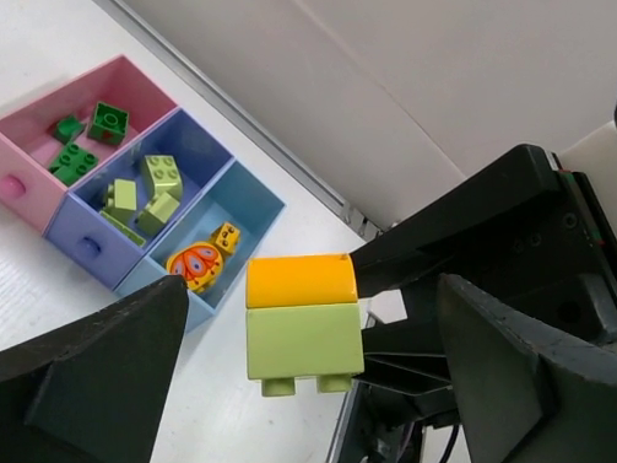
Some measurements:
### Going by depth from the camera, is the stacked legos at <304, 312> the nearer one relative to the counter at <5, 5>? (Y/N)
Y

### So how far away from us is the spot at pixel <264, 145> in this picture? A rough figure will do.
0.69 m

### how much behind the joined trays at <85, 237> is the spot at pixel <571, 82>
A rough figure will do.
0.17 m

